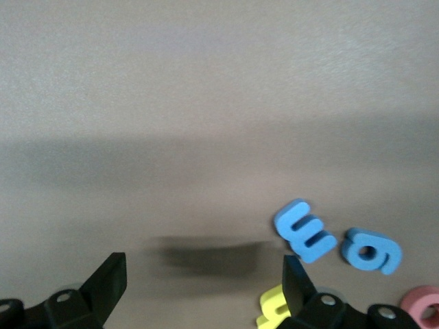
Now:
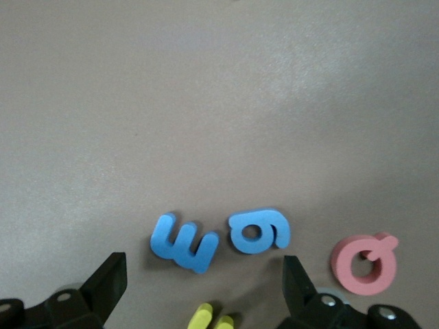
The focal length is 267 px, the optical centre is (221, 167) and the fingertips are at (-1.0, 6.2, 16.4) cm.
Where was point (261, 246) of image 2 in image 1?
[368, 265]
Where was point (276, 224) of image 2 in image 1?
[391, 254]
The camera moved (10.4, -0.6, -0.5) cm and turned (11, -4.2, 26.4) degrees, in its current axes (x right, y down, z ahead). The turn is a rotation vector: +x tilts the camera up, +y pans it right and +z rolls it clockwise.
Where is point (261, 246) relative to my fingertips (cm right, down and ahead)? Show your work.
Same point in image 1: (368, 265)
Lens distortion: small
Without the rotation = (368, 265) rotated by (-11, 4.2, -26.4) degrees = (450, 240)
Parallax in x = 450 - 261 = 189 px
Pixels from centre = 450 - 221 = 229 px
Depth = (focal length * move right - pixels from centre * move ahead) / parallax = (267 * 10.4 - 229 * (-0.5)) / 189 = (2776.8 - (-114.5)) / 189 = 2891.3 / 189 = 15.3 cm
Right of the camera = (x - centre x) * depth / focal length = (261 - 221) * 15.3 / 267 = 2.3 cm
Down from the camera = (y - centre y) * depth / focal length = (246 - 167) * 15.3 / 267 = 4.5 cm
From the fingertips = (right, down, depth) - fingertips = (2.3, 4.5, 15.3) - (-1.0, 6.2, 16.4) = (3.3, -1.7, -1.1) cm
Between the fingers? maybe
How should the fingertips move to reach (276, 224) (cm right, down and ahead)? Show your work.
Same point in image 1: (391, 254)
Lens distortion: small
Without the rotation = (391, 254) rotated by (-11, 4.2, -26.4) degrees = (466, 217)
Parallax in x = 466 - 276 = 190 px
Pixels from centre = 466 - 221 = 245 px
Depth = (focal length * move right - pixels from centre * move ahead) / parallax = (267 * 10.4 - 245 * (-0.5)) / 190 = (2776.8 - (-122.5)) / 190 = 2899.3 / 190 = 15.3 cm
Right of the camera = (x - centre x) * depth / focal length = (276 - 221) * 15.3 / 267 = 3.2 cm
Down from the camera = (y - centre y) * depth / focal length = (224 - 167) * 15.3 / 267 = 3.3 cm
From the fingertips = (right, down, depth) - fingertips = (3.2, 3.3, 15.3) - (-1.0, 6.2, 16.4) = (4.2, -2.9, -1.1) cm
Between the fingers? no
